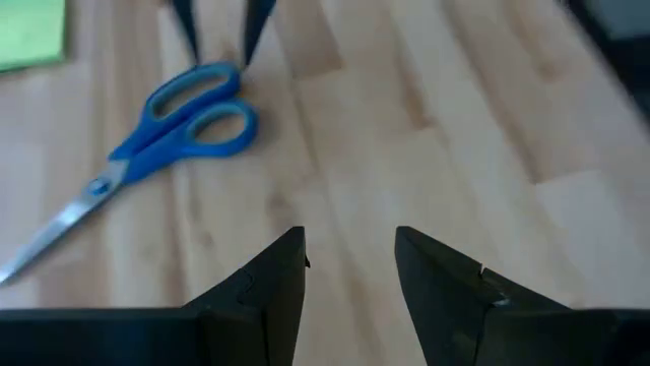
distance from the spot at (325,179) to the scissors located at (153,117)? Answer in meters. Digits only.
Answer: 0.122
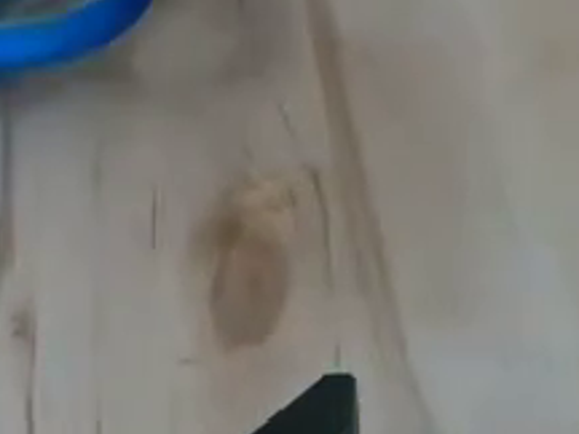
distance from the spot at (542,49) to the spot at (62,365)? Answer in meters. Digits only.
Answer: 0.132
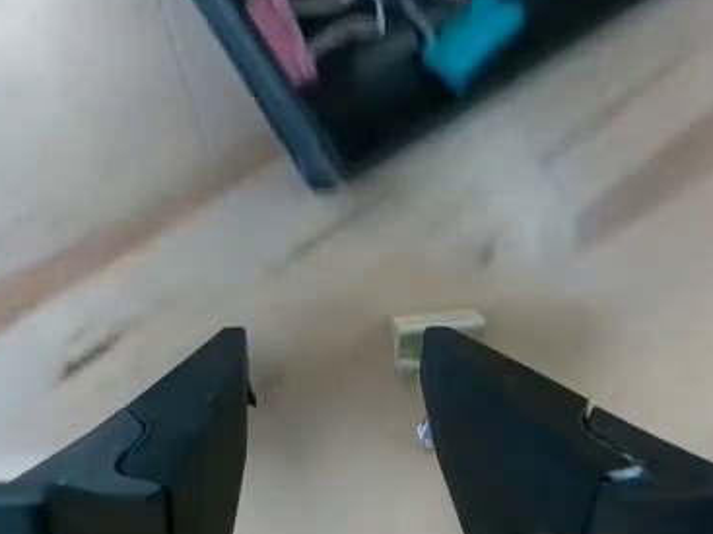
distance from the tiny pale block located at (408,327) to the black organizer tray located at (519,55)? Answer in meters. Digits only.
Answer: 0.051
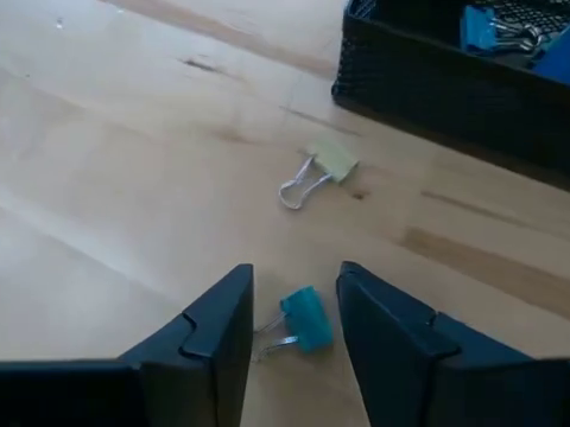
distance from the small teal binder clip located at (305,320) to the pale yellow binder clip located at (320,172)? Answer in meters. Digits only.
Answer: 0.044
